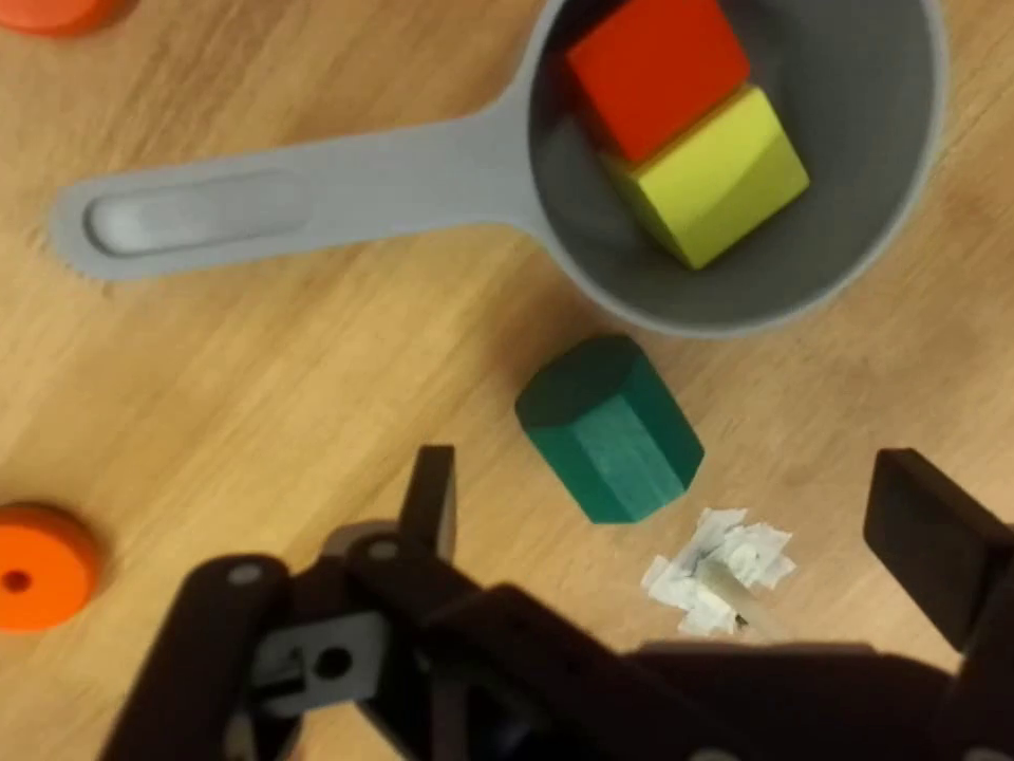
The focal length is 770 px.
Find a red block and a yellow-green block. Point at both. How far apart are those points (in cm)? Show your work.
Red block: pixel (656, 61), depth ≈ 16.1 cm
Yellow-green block: pixel (727, 175), depth ≈ 17.7 cm
Gap in the image plane ≈ 2.7 cm
Depth gap = 17.7 - 16.1 = 1.6 cm
Total distance = sqrt(gap in the image plane^2 + depth gap^2) = sqrt(2.7^2 + 1.6^2) = 3.1 cm
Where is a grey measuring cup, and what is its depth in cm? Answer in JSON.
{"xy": [496, 165], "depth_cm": 14.2}
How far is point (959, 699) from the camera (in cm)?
7.7
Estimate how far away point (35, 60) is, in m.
0.17
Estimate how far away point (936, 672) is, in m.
0.09
